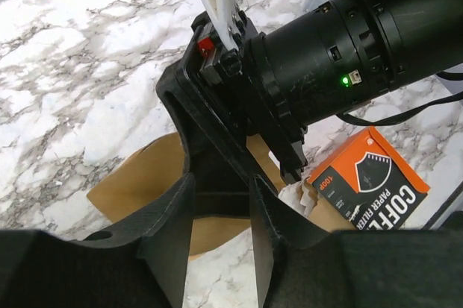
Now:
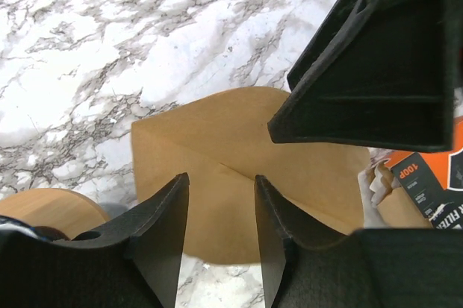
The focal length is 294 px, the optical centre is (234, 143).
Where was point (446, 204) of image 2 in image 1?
[361, 205]
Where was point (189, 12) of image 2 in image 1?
[120, 75]
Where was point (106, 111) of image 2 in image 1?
[51, 175]
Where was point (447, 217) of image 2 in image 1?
[364, 215]
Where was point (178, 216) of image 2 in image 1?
on the gripper
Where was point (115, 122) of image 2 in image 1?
[61, 184]
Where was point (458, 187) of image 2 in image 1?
[367, 189]
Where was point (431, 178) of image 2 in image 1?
[345, 185]
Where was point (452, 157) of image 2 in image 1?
[358, 165]
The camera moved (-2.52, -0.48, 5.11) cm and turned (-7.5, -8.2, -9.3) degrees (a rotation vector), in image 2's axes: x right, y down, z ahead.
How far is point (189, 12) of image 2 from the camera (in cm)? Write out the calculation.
In image 1: (120, 75)
Lens distortion: small
With the camera's turn undone = (120, 75) rotated by (7.5, 8.2, 9.3) degrees = (178, 22)
Shift in x = 178 − 189 = -11 px
Pixels from centre = 178 − 234 = -56 px
Depth = (focal length × move right − pixels from centre × move ahead) / shift = (294 × (-2.52) − (-56) × 5.11) / (-11) = (-740.88 − (-286.16)) / (-11) = -454.72 / (-11) = 41.3 cm
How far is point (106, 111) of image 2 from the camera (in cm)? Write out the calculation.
In image 1: (51, 175)
Lens distortion: small
With the camera's turn undone = (51, 175) rotated by (7.5, 8.2, 9.3) degrees = (105, 111)
Shift in x = 105 − 106 = -1 px, too small to triangulate
Estimated depth ≈ 38.6 cm
